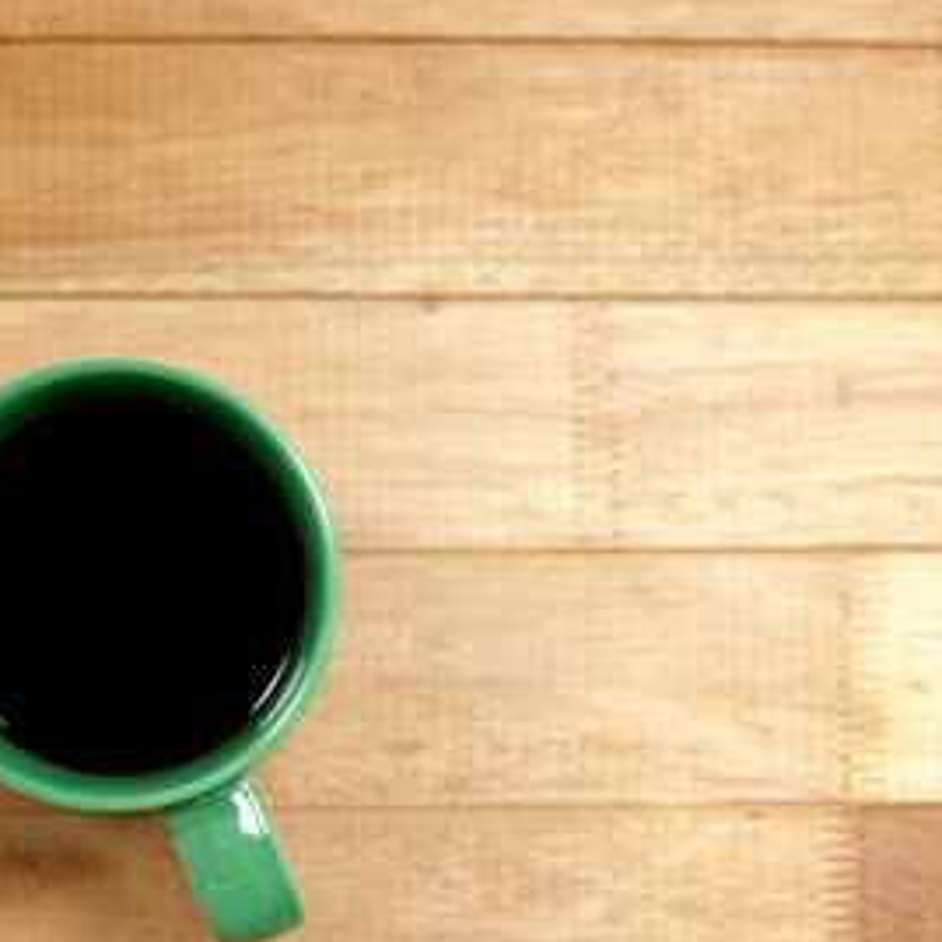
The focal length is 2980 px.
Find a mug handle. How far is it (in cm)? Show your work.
Location: (236, 863)
Opposite edges: (204, 796), (267, 936)
Span in the image = √((267 - 204)² + (936 - 796)²) = 154 px
Real span ≈ 2.9 cm
Depth = focal length · real span / span in the image = 2980 · 2.9 / 154 = 56.1 cm
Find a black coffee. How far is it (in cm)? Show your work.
Location: (117, 586)
Opposite edges: (106, 397), (131, 772)
Span in the image = √((131 - 106)² + (772 - 397)²) = 376 px
Real span ≈ 7.4 cm
Depth = focal length · real span / span in the image = 2980 · 7.4 / 376 = 58.6 cm
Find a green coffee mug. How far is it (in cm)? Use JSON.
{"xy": [225, 761], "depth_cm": 56.2}
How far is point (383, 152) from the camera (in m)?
0.622
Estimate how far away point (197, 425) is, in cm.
58.5
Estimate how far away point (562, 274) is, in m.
0.622
